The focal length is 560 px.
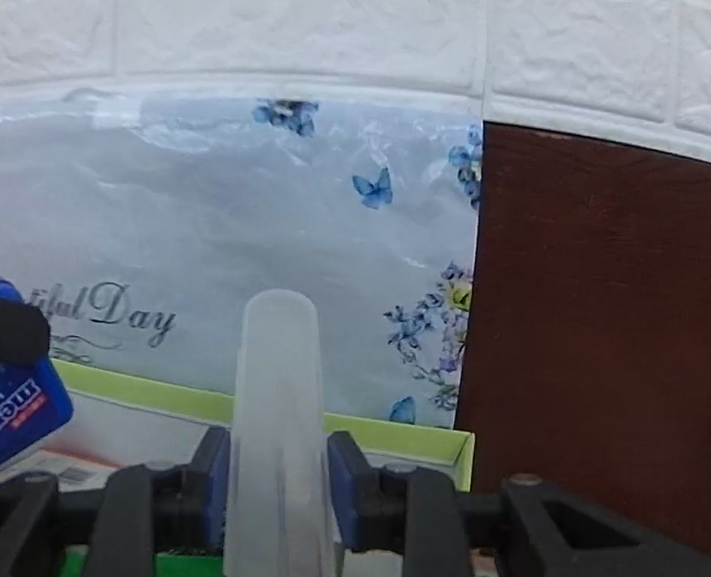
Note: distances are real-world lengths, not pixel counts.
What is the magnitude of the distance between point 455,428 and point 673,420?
0.413ft

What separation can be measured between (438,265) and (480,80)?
95 mm

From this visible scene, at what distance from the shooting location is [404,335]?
0.927 feet

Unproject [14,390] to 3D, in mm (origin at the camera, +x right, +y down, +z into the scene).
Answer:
(-102, 31, 147)

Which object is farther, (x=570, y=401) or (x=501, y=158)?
(x=570, y=401)

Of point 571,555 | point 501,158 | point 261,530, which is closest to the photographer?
point 571,555

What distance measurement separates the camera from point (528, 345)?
276 millimetres

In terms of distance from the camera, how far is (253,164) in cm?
26.9

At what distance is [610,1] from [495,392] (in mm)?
210

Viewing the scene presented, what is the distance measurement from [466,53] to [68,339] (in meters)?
0.28

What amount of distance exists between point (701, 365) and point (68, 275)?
14.20 inches

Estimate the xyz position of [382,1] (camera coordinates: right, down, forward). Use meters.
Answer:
(0.017, -0.143, 0.258)

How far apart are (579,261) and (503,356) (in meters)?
0.06

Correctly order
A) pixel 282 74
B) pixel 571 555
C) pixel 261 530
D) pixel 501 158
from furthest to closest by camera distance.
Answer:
pixel 282 74 → pixel 501 158 → pixel 261 530 → pixel 571 555

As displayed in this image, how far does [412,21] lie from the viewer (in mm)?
260

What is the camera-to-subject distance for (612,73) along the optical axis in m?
0.25

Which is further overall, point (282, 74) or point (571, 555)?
point (282, 74)

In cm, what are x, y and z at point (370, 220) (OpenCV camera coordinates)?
(0.8, -3.2, 26.9)

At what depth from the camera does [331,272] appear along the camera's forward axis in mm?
279

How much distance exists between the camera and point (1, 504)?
0.07m

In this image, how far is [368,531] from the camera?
0.09 m

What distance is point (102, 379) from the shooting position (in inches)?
12.26
